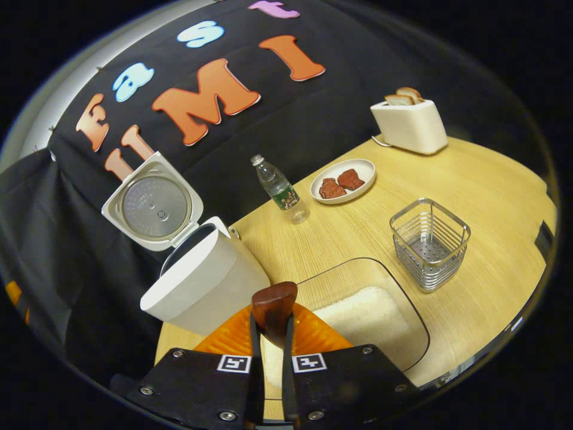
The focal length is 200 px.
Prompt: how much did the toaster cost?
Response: i can't tell its price from a photo.

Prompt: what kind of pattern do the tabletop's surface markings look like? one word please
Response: woodgrain

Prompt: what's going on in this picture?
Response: a gripper is holding something dark brown over a wooden table with a rice cooker, a plastic bottle, a plate of reddish-brown food, a wire basket and a toaster with bread on it.

Prompt: Tell me: the white rice cooker at column 209, row 283 or the point at column 273, row 301, which is nearer the camera?
Response: point at column 273, row 301

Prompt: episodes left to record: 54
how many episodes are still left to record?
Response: 54 episodes

